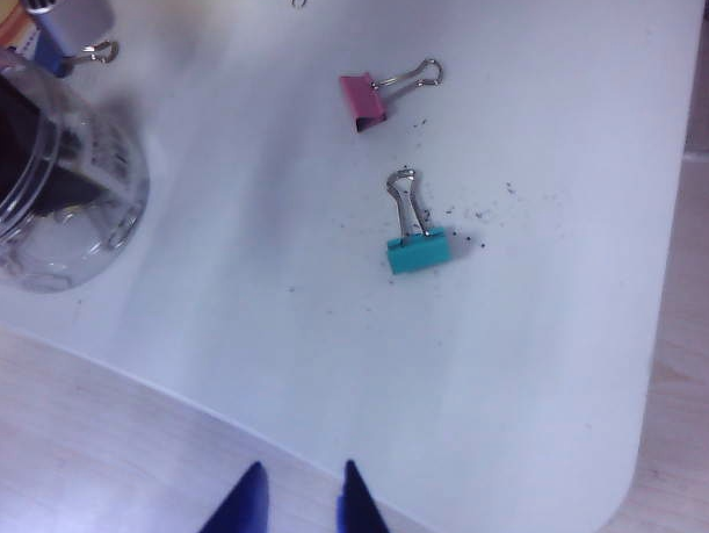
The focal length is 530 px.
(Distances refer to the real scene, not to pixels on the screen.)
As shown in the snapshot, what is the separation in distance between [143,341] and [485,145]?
0.608ft

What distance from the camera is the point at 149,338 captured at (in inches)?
9.98

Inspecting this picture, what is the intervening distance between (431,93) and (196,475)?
0.24 meters

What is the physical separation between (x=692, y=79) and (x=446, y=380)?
0.17 meters

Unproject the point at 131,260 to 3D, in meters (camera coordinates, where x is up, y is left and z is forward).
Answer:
(0.003, 0.112, 0.268)

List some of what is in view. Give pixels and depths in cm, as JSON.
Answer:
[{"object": "pink clip", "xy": [368, 100], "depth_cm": 25.4}, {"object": "box", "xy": [49, 184], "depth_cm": 21.5}, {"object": "teal clip", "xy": [419, 247], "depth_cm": 22.2}]

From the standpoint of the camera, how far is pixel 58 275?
0.27 m

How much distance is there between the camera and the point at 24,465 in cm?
31.4

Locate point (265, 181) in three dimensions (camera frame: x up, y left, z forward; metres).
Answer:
(0.042, 0.044, 0.262)

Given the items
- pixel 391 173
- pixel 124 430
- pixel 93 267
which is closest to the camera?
pixel 391 173

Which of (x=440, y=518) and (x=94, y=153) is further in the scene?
(x=94, y=153)

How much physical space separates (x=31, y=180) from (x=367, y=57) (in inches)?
6.43

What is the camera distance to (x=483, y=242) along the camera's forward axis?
0.23 meters

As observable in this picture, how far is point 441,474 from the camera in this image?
20.7 centimetres

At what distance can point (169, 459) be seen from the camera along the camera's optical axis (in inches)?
11.67

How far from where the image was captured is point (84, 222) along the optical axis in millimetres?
250

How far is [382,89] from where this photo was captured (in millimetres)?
261

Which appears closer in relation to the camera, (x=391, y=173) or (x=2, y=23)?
(x=391, y=173)
